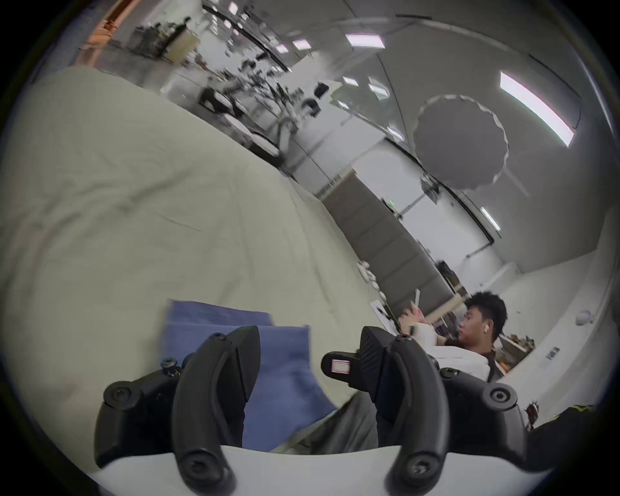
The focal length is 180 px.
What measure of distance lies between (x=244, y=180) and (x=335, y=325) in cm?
54.5

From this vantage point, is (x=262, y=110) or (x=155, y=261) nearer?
(x=155, y=261)

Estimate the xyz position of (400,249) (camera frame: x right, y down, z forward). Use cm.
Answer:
(53.9, 0.1, 100.9)

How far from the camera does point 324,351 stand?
1.114 feet

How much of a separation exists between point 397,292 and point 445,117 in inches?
56.37

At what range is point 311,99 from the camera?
6.378 feet

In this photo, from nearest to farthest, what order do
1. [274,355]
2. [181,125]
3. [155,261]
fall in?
1. [155,261]
2. [274,355]
3. [181,125]

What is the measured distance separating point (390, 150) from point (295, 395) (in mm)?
9199

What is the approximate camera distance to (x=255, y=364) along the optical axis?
0.090m

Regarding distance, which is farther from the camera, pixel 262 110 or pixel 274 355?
pixel 262 110

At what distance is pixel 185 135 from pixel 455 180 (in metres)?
1.689

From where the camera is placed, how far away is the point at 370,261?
43.44 inches

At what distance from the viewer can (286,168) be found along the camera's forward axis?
3.595m

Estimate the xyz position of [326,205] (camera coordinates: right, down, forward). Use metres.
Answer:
(0.131, -0.347, 1.422)

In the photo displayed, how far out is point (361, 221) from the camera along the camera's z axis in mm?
1204

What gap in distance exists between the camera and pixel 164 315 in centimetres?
15.9

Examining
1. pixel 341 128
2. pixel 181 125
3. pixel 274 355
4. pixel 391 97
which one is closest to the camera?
pixel 274 355

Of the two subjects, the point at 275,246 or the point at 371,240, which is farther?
the point at 371,240

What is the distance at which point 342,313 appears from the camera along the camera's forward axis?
51.3cm

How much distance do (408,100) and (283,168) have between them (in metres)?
6.278

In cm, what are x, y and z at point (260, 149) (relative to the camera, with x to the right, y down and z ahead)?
(-67.9, -133.9, 219.2)

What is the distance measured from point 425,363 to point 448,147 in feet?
5.442

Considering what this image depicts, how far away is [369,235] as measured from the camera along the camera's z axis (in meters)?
1.148
